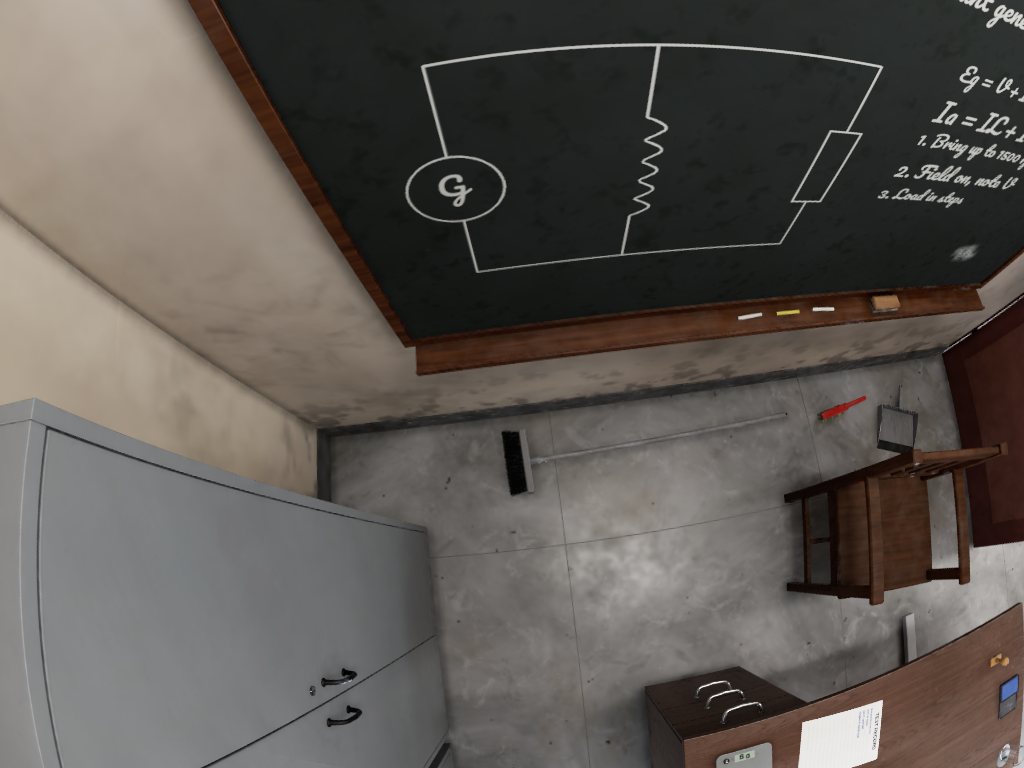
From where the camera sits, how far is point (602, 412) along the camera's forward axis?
7.063 feet

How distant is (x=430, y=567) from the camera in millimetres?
1987

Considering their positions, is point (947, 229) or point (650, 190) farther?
point (947, 229)

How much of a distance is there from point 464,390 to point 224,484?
1.166 metres

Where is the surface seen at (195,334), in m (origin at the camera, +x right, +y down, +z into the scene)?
(-0.852, -0.133, 1.172)

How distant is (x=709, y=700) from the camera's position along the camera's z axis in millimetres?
1332

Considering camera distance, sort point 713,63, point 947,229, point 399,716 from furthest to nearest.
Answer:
point 399,716 → point 947,229 → point 713,63

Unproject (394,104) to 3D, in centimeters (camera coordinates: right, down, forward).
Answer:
(-16.3, -38.8, 61.5)

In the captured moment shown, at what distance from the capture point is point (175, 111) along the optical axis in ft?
1.792

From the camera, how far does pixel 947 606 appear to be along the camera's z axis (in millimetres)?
1666

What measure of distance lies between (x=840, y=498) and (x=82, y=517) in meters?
1.998

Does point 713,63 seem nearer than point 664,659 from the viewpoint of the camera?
Yes

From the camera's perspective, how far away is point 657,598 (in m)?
1.874

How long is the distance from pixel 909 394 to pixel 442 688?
262.3 centimetres

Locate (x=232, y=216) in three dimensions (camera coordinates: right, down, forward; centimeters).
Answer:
(-51.2, -30.7, 79.3)

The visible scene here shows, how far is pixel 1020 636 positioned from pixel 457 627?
2260 mm

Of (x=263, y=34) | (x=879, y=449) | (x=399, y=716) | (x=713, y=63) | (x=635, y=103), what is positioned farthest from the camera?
(x=879, y=449)

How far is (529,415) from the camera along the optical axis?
2.174m

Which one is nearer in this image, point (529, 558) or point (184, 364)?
point (184, 364)

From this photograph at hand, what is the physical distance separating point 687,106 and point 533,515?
5.541 ft

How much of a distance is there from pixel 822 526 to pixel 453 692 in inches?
68.75

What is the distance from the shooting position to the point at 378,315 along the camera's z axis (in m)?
1.227

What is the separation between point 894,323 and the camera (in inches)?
63.59
